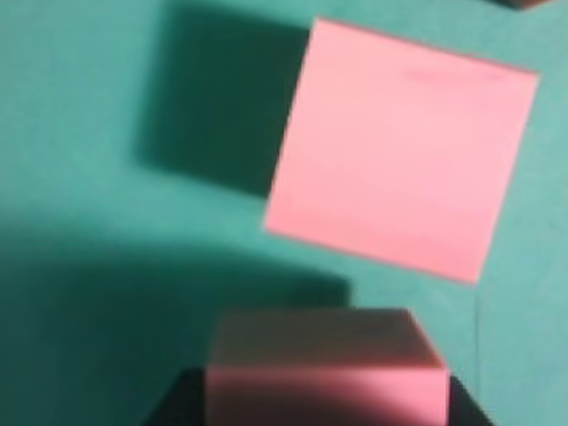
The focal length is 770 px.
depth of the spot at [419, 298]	13.5 centimetres
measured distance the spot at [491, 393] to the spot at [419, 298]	2.2 centimetres
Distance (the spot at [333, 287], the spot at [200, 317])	2.4 centimetres
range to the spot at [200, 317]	13.8 centimetres
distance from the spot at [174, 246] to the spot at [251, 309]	2.0 centimetres
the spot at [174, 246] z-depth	13.6 centimetres
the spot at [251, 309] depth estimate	12.5 centimetres
